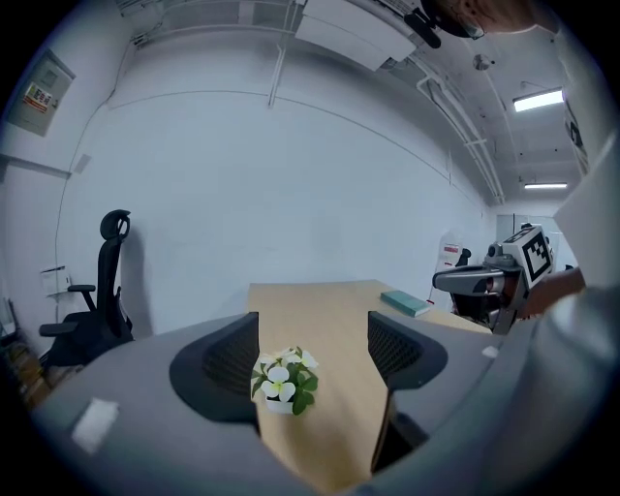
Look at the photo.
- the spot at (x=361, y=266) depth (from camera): 114 centimeters.
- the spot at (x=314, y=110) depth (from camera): 87 centimeters.
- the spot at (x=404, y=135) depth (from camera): 119 centimeters.
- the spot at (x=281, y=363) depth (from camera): 20 centimeters.
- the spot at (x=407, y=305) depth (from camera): 62 centimeters.
